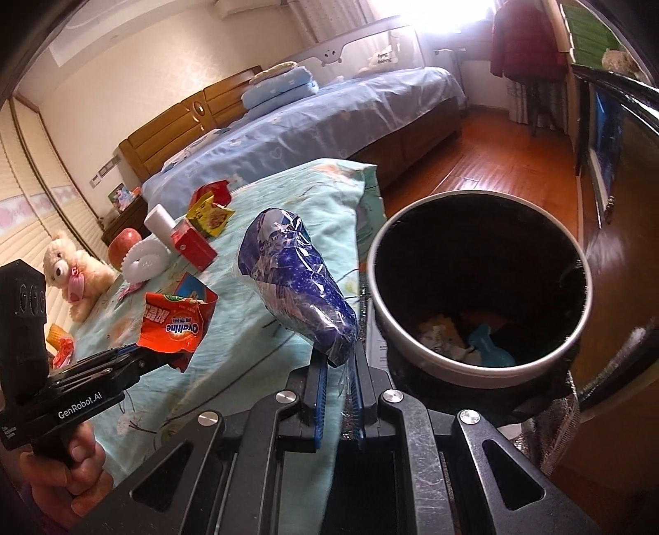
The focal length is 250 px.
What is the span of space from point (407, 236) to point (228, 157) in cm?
57.4

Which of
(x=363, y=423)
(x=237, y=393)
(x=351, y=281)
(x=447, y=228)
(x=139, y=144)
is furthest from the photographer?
(x=139, y=144)

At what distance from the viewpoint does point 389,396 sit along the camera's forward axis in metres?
0.077

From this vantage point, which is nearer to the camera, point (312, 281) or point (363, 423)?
point (363, 423)

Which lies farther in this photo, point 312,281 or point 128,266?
point 128,266

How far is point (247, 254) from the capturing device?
0.138 metres

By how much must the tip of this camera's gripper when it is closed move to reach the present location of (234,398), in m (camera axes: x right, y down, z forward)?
(-0.062, 0.035, 0.006)

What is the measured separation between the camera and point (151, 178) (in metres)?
1.646

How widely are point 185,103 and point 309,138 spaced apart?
7.223 ft

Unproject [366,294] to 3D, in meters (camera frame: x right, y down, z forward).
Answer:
(0.025, 0.009, 0.197)

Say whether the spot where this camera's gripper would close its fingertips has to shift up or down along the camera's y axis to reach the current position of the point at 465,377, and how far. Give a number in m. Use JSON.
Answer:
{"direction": "down", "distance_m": 0.021}

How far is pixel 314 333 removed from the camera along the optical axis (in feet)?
0.339

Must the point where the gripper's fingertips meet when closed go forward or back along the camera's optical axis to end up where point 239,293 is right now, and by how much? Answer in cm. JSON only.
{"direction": "forward", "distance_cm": 8.5}

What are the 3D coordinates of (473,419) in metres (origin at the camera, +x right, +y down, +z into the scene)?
(0.043, 0.042, 0.062)

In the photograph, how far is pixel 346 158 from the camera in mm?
817

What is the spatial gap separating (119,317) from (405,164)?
121.6 cm

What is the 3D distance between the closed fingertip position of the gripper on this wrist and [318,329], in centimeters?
3.3

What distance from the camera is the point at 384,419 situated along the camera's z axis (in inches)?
2.83

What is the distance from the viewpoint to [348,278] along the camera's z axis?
8.11 inches

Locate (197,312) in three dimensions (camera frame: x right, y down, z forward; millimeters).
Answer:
(-90, 20, 149)

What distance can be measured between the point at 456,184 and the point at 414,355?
3.722ft

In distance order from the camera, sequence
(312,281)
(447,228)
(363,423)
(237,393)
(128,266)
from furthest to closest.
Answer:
(128,266)
(447,228)
(237,393)
(312,281)
(363,423)

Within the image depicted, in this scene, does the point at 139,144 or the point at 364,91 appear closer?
the point at 364,91

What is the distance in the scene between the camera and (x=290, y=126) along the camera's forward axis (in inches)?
25.83

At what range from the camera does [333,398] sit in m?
0.129

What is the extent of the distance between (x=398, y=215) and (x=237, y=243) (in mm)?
179
